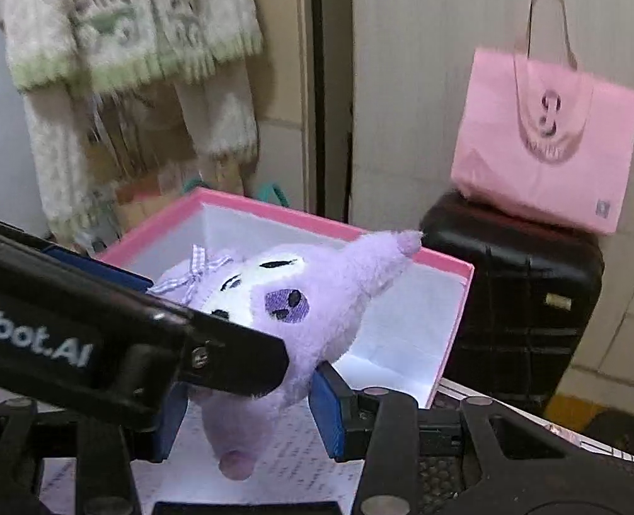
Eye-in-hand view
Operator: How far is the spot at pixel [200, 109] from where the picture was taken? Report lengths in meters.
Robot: Approximately 1.123 meters.
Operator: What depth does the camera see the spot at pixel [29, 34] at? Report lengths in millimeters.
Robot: Looks like 642 millimeters.
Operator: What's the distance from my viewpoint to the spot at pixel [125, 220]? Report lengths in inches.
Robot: The camera is 41.3 inches from the spot at pixel [125, 220].
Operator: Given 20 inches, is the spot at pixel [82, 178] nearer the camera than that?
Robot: nope
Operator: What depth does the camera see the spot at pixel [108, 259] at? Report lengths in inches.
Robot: The depth is 10.6 inches.
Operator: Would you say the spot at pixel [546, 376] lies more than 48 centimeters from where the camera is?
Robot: yep
